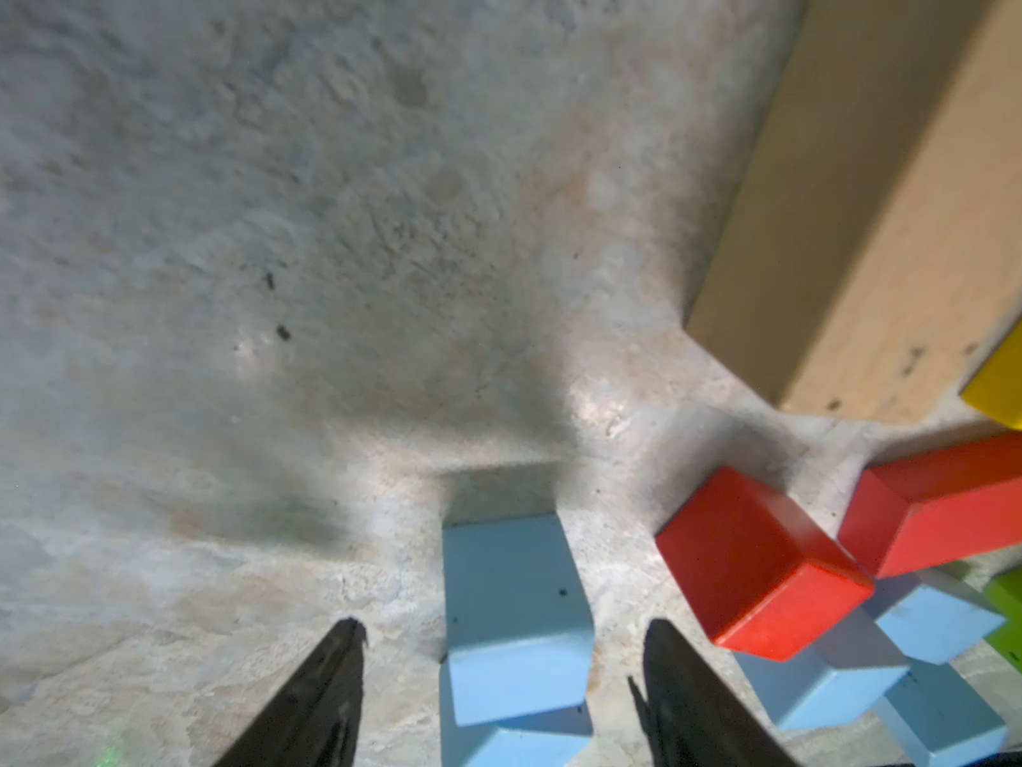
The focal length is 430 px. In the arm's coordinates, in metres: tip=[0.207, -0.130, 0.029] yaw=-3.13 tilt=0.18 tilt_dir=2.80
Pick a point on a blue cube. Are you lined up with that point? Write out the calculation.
Blue cube: at (518, 617)
Going straight down, the gripper lands at: (502, 634)
Error right in the picture ≈ 0.003 m
Error up in the picture ≈ 0.009 m
Picture right, in the arm's axes = (cos(yaw), sin(yaw)) = (cos(-3.13), sin(-3.13)) = (-1.000, -0.012)
Picture up, in the arm's axes = (-sin(yaw), cos(yaw)) = (0.012, -1.000)
Move = error right · picture right + error up · picture up = 0.003 · (-1.000, -0.012) + 0.009 · (0.012, -1.000) = (-0.003, -0.009) m
Goal = tip + move = (0.207, -0.130) + (-0.003, -0.009) = (0.204, -0.139) m
Length of the move = √((-0.003)² + (-0.009)²) = 0.009 m
Lined up (within 0.02 m)? 0.009 < 0.02, so yes
